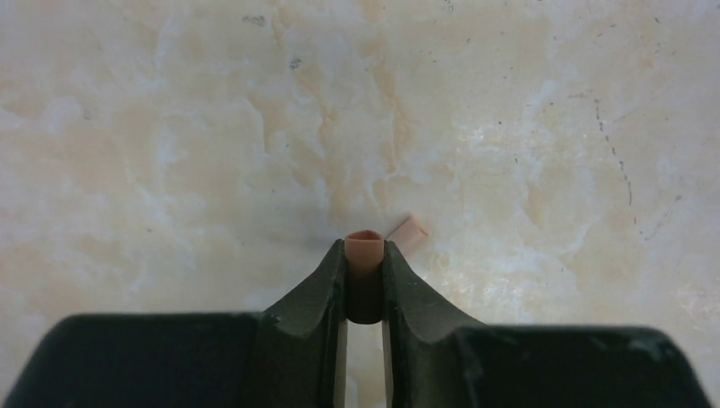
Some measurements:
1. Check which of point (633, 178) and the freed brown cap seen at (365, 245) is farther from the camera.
point (633, 178)
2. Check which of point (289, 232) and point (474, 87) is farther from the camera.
point (289, 232)
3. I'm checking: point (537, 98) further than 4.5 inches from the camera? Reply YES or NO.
YES
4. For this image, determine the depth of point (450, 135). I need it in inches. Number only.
6.4
